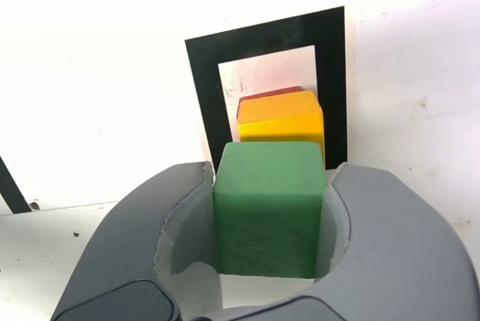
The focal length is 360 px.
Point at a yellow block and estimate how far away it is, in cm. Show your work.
Position in the image: (286, 116)
Edges: (238, 124), (322, 124)
Apparent size = 322 − 238 = 84 px
Physical size ≈ 3.9 cm
Distance = focal length × physical size / apparent size = 360 × 3.9 / 84 = 16.7 cm
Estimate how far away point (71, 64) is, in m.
0.241
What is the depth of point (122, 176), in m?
0.284
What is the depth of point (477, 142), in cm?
23.8
